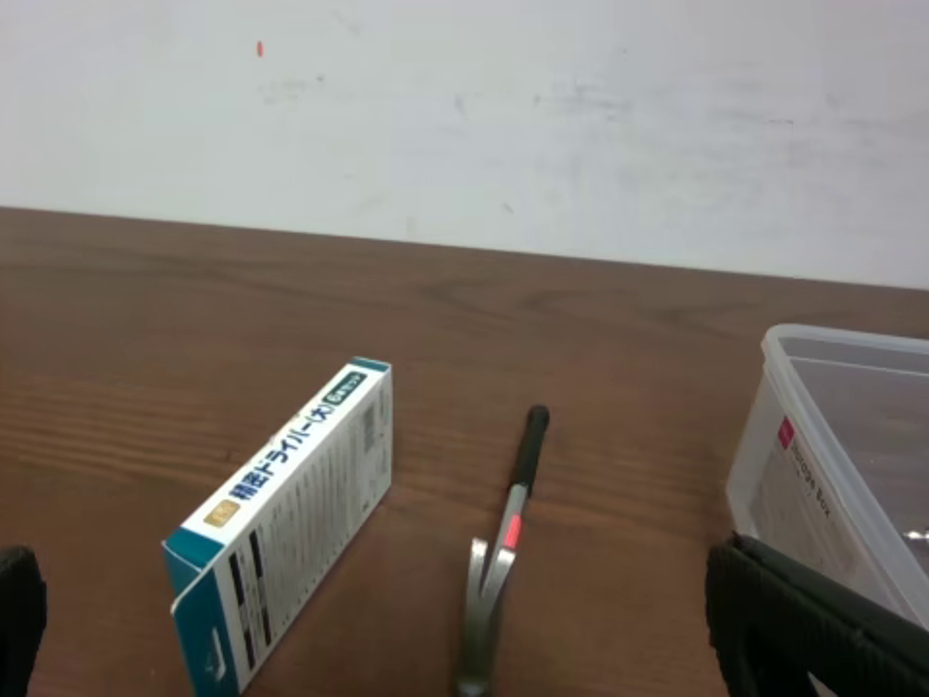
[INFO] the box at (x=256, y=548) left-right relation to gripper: left
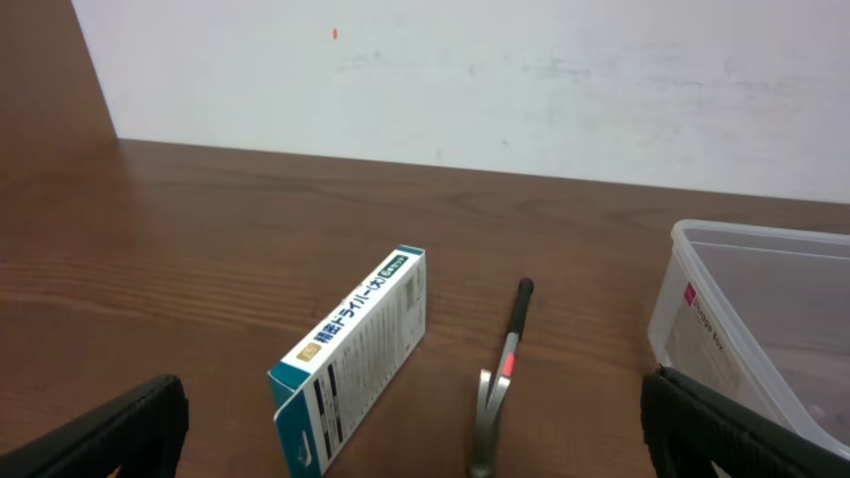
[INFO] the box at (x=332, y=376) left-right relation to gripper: left
